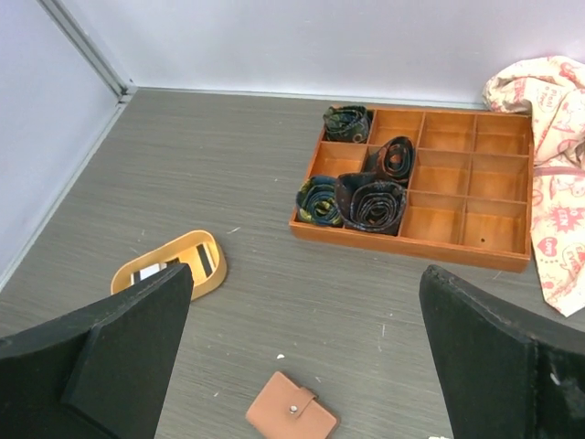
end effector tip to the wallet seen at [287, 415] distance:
42.7 centimeters
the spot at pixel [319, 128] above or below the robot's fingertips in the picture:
above
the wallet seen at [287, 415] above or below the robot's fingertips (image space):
below
